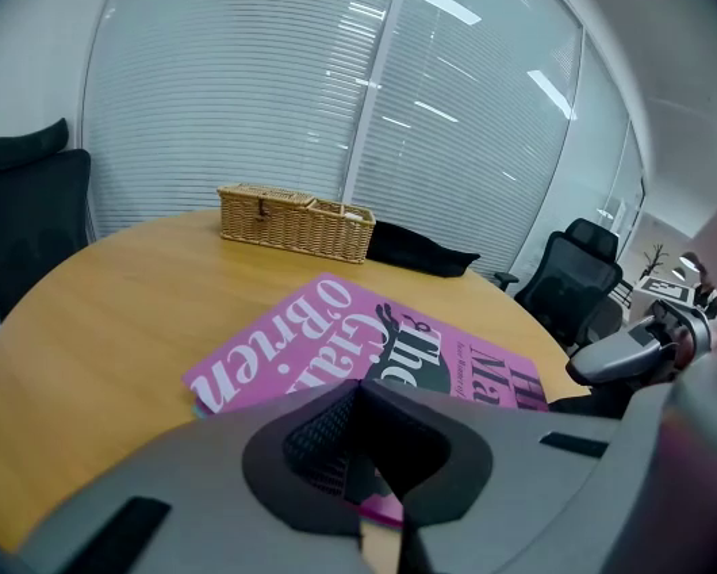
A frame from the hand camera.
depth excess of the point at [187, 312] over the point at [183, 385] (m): 0.061
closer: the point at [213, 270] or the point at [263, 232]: point at [213, 270]
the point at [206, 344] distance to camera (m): 0.164
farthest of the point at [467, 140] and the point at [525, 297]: point at [525, 297]
